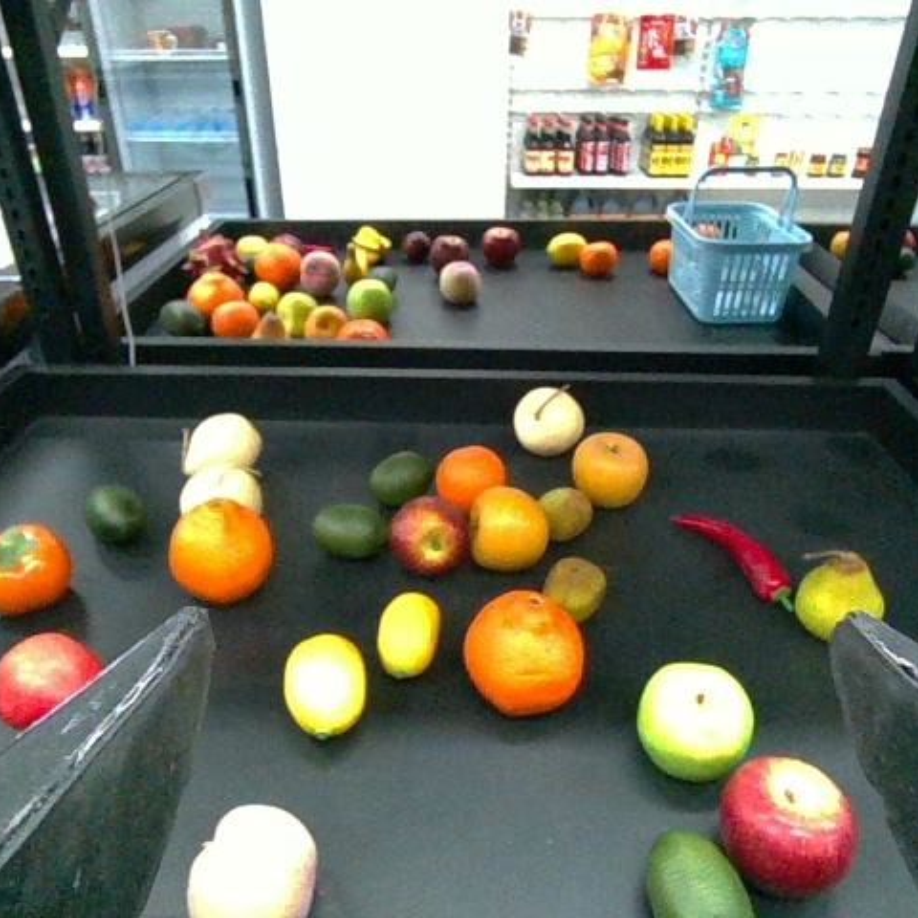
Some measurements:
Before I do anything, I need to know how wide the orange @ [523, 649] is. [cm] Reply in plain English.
About 9.9 cm across.

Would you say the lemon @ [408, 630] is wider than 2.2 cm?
yep

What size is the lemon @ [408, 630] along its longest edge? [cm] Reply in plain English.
7.1 cm or so.

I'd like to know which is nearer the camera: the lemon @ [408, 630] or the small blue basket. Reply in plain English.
The lemon is closest.

